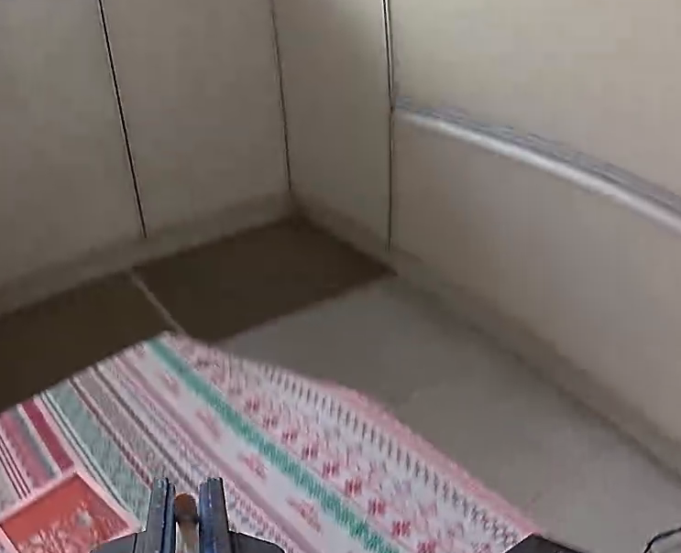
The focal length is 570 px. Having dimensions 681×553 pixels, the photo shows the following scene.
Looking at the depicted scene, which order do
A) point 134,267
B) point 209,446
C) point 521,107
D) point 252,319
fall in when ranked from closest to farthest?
1. point 209,446
2. point 521,107
3. point 252,319
4. point 134,267

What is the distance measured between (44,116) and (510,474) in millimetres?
1067

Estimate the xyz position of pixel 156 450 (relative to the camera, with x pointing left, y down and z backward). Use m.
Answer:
(0.168, 0.161, -0.485)

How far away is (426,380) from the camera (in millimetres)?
981

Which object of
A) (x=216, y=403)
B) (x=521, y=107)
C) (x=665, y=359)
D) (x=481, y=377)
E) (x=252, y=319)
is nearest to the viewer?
(x=216, y=403)

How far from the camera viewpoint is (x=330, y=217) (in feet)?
4.573

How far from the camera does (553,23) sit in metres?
0.718

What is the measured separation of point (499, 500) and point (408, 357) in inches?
22.87

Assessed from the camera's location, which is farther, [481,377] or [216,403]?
[481,377]

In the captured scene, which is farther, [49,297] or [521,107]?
[49,297]

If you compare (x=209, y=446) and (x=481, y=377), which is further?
(x=481, y=377)

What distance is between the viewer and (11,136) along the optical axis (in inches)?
38.07

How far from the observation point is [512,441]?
857 mm

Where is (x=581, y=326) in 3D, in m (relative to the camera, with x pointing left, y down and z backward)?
(-0.400, 0.066, -0.867)

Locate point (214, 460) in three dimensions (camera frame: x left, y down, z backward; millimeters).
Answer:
(112, 167, -486)

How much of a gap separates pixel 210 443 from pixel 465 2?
2.485ft

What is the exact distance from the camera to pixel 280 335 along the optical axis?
3.551 feet

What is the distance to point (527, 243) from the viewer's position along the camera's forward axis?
909 mm

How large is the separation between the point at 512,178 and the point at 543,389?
1.208 ft

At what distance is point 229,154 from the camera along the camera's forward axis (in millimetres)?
1314

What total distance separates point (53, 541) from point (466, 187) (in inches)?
33.71

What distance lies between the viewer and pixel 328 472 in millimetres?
478

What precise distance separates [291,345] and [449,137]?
0.482 meters
